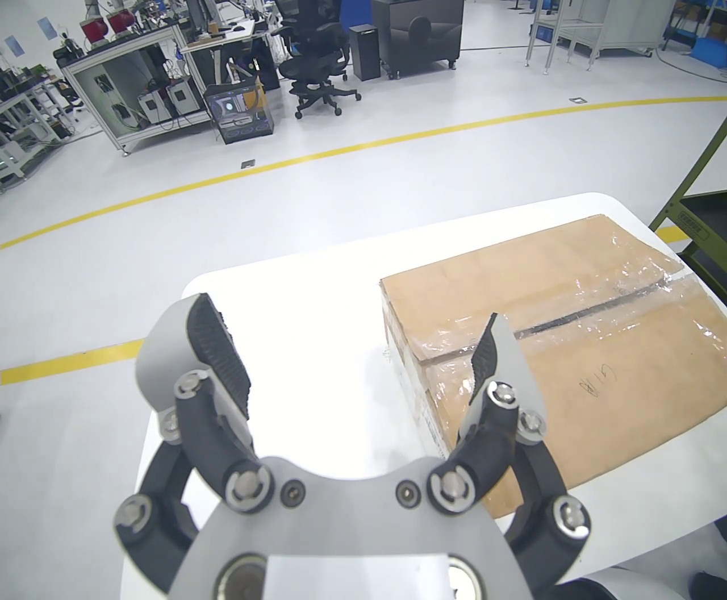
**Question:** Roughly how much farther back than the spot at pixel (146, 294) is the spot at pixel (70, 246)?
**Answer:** roughly 0.39 meters

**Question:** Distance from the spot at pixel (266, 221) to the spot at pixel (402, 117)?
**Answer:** roughly 1.60 meters

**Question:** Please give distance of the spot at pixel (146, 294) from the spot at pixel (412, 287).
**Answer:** roughly 1.67 meters

